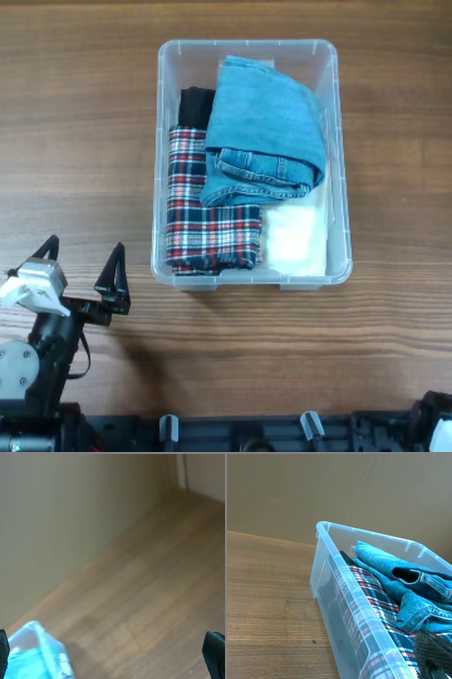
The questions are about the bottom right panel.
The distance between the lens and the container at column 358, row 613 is 21.7 cm.
